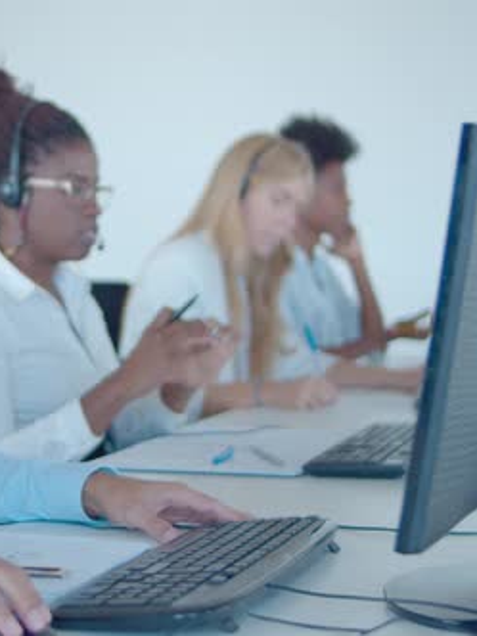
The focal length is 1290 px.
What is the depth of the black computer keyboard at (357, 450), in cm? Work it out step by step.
Edges: (303, 465), (408, 465)
Real size ≈ 13.8 cm
Size in the image = 408 − 303 = 105 px
Distance = focal length × real size / size in the image = 1290 × 13.8 / 105 = 169.5 cm
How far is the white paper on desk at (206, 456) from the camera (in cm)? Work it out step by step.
Edges: (97, 461), (344, 435)
Real size ≈ 35.0 cm
Size in the image = √((344 − 97)² + (461 − 435)²) = 248 px
Distance = focal length × real size / size in the image = 1290 × 35.0 / 248 = 182.1 cm
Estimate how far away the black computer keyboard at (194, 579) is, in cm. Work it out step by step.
Edges: (52, 624), (335, 528)
Real size ≈ 23.2 cm
Size in the image = √((335 − 52)² + (624 − 528)²) = 299 px
Distance = focal length × real size / size in the image = 1290 × 23.2 / 299 = 100.1 cm
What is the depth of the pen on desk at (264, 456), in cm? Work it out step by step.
Edges: (249, 447), (284, 465)
Real size ≈ 5.4 cm
Size in the image = √((284 − 249)² + (465 − 447)²) = 39 px
Distance = focal length × real size / size in the image = 1290 × 5.4 / 39 = 178.6 cm
